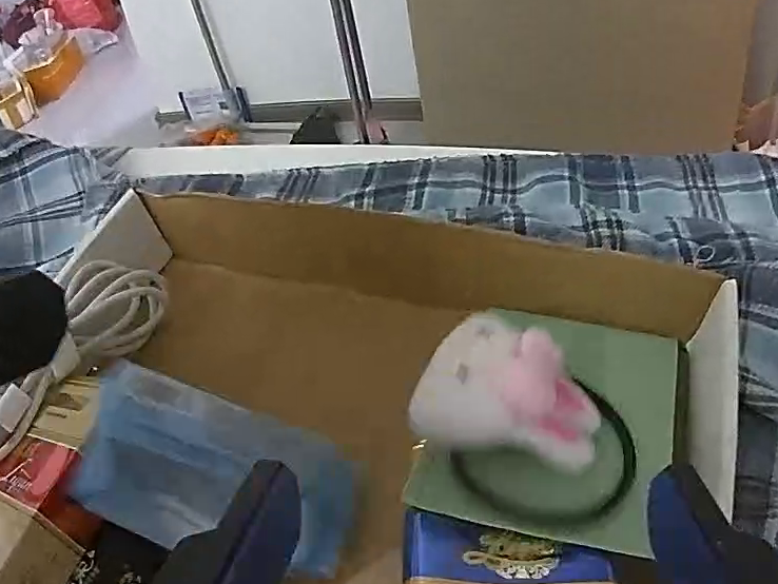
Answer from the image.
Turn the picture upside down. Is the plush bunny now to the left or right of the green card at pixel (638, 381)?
right

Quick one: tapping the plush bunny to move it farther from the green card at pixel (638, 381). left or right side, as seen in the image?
right

